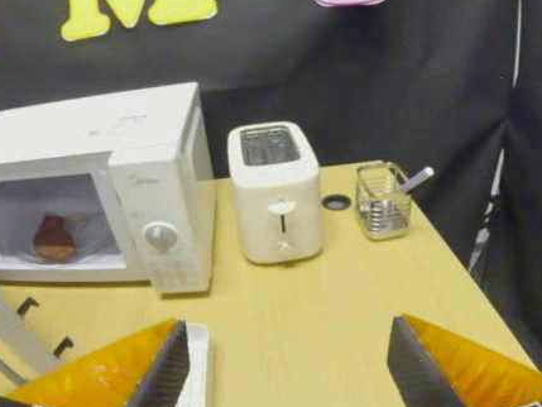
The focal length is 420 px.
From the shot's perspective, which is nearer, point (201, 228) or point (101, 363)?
point (101, 363)

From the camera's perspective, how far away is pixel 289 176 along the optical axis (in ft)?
1.78

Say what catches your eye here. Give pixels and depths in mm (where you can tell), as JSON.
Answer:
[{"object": "white toaster", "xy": [277, 191], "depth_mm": 540}, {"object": "wire holder", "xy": [384, 200]}, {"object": "microwave", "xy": [148, 147], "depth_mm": 441}]

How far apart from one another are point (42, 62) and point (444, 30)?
92.4 centimetres

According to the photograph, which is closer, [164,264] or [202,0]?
[164,264]

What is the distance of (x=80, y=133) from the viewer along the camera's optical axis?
50.1cm

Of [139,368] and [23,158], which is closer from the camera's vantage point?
[139,368]

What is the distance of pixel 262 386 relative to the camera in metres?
0.42

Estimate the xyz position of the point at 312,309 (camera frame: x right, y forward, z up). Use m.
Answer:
(0.055, 0.525, -0.162)

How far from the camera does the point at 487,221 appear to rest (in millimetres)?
1144

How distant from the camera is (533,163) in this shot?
0.86 m

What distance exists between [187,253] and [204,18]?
58.8cm

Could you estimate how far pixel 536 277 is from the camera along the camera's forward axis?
0.93 meters

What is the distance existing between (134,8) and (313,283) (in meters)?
0.73

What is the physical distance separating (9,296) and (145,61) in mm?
613

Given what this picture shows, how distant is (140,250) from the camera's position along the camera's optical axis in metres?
0.49

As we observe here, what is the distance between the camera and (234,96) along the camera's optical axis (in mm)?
870

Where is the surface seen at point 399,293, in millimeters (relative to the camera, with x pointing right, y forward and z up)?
(177, 529, -144)
